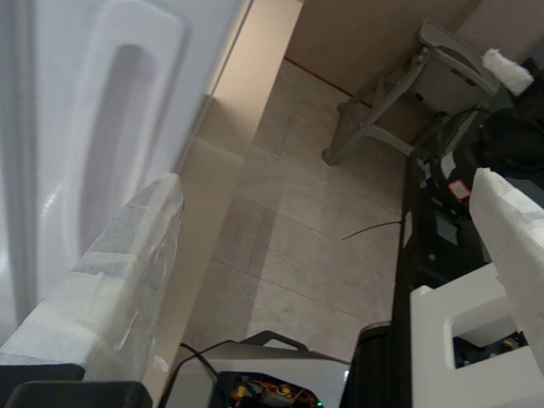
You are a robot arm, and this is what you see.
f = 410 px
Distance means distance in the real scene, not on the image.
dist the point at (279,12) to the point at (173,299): 67.6cm
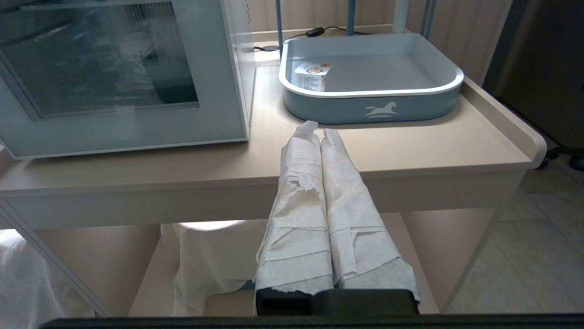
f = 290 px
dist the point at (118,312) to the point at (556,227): 181.4cm
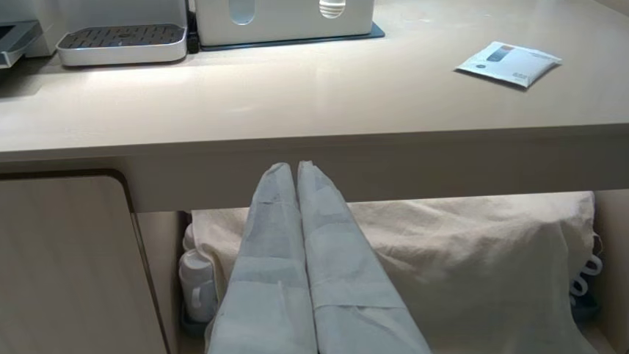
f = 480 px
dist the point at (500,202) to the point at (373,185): 41.6cm
